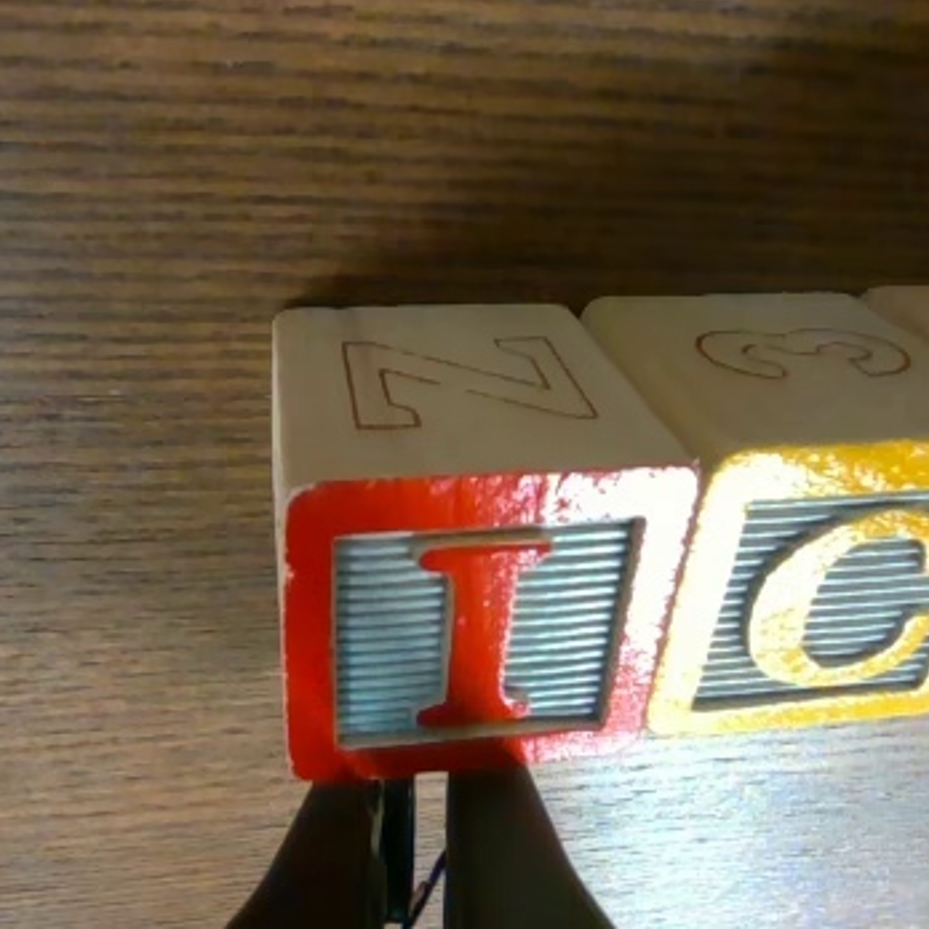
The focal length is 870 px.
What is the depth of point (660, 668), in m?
0.07
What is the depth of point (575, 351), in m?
0.08
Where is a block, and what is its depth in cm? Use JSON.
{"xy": [882, 465], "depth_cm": 6.3}
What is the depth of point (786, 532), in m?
0.07
